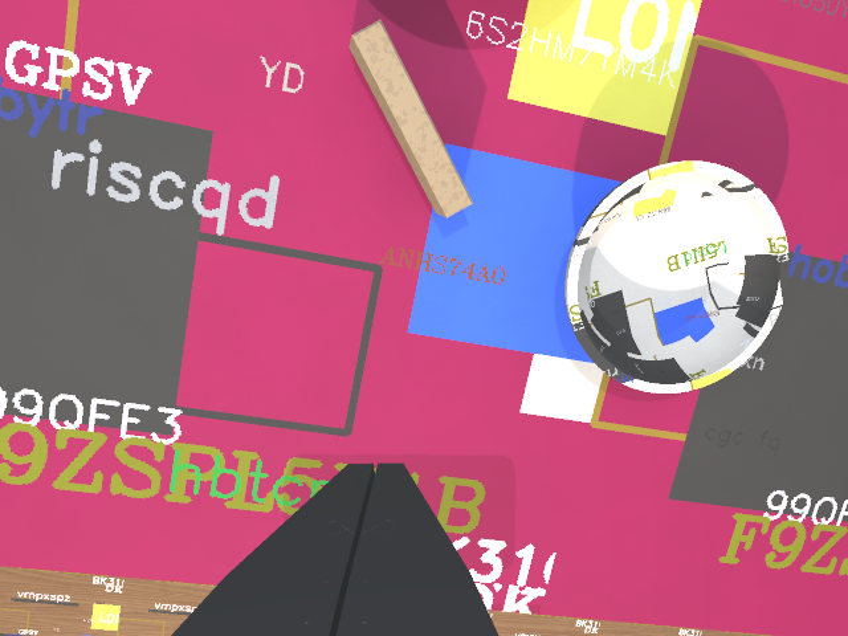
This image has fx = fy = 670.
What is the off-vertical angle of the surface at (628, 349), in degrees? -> Around 43°.
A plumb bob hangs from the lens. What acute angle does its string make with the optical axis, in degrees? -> Around 15°.
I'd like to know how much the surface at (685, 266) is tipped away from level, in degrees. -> Around 0°.
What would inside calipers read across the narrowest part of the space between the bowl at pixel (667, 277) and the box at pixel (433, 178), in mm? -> Around 42 millimetres.
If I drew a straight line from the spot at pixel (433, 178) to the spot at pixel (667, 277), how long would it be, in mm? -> Around 114 millimetres.
